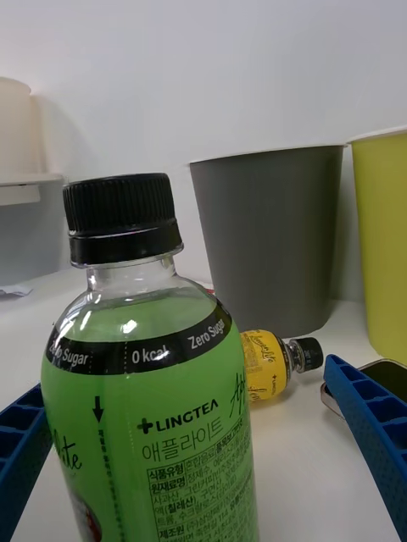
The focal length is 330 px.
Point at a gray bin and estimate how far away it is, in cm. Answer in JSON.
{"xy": [270, 233], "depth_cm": 38.1}
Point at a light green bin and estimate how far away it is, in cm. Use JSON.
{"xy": [387, 236], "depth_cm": 31.3}
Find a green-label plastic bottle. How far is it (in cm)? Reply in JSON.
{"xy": [153, 397], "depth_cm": 9.7}
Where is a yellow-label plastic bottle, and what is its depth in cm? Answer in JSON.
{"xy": [264, 371], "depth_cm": 28.9}
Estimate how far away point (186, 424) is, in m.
0.101
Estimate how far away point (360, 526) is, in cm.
19.5
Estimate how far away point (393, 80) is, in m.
0.401
